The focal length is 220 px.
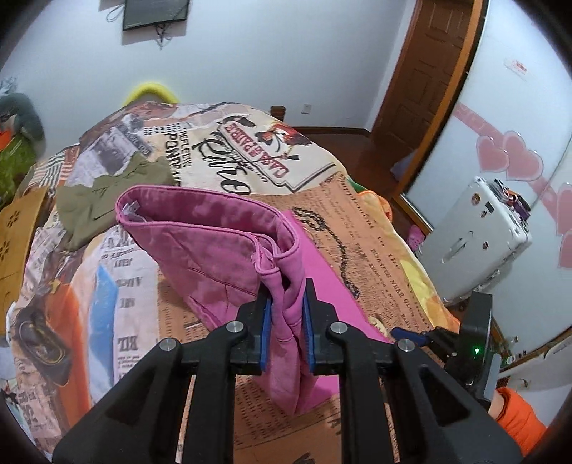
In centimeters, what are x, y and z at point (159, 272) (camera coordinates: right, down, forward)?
(-18.1, 6.0, 27.1)

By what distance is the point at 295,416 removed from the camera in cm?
15.4

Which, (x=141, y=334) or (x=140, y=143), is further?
(x=140, y=143)

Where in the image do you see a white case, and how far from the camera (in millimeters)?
[476, 243], 664 millimeters

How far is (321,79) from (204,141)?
152.4cm

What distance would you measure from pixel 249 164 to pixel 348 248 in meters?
0.31

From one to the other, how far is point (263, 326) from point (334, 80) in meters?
2.08

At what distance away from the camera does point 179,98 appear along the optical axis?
1.16 metres

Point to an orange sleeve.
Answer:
(518, 421)

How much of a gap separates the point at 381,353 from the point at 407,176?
1.48 metres

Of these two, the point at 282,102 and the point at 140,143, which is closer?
the point at 140,143

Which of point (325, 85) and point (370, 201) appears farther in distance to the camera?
point (325, 85)

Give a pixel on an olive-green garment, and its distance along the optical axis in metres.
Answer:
(104, 196), 0.357 metres

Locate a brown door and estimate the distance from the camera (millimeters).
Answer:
(425, 68), 1277 millimeters

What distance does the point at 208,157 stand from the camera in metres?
0.51

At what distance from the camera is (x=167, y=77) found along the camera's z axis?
3.283 feet

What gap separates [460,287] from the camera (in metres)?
0.75

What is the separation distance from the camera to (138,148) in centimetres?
49.0

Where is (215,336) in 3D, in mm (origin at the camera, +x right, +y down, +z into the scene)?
(-26, 39, 71)

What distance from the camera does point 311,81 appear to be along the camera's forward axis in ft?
4.98

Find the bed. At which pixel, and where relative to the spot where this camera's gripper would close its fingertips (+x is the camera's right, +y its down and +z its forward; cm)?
(375, 236), offset (18.2, -2.2, 29.5)

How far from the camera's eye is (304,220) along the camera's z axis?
41.7 centimetres

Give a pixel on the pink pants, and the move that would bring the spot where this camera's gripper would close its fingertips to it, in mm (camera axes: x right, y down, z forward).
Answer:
[215,246], offset (-40, -25, -12)
